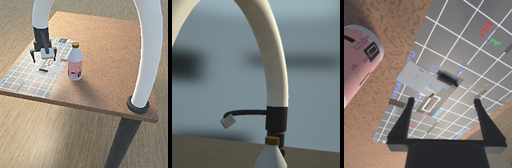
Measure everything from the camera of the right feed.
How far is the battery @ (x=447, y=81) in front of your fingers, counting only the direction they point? approximately 0.061 m
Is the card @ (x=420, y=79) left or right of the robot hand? left
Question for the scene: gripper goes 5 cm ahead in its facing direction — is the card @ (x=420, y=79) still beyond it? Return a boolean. true
